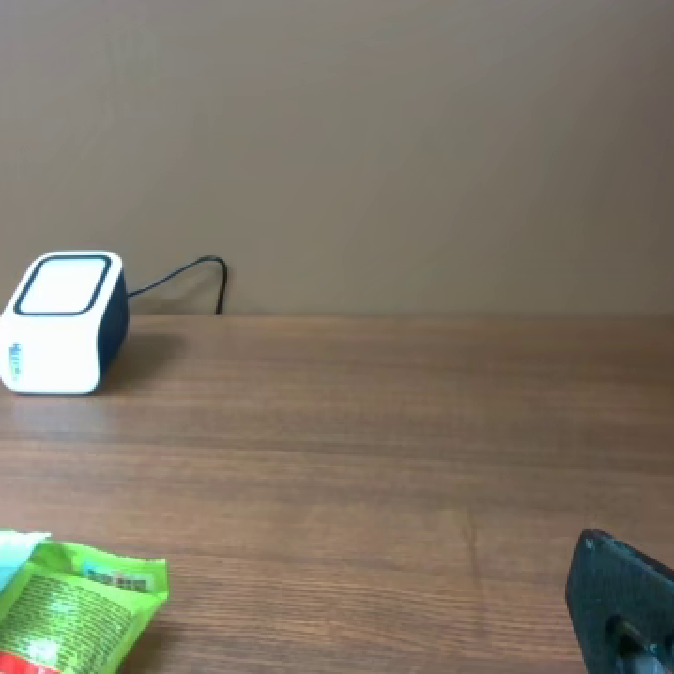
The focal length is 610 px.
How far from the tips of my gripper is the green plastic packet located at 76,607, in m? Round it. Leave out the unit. 0.21
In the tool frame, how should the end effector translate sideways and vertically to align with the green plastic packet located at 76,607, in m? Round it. left: 0.09 and down: 0.15
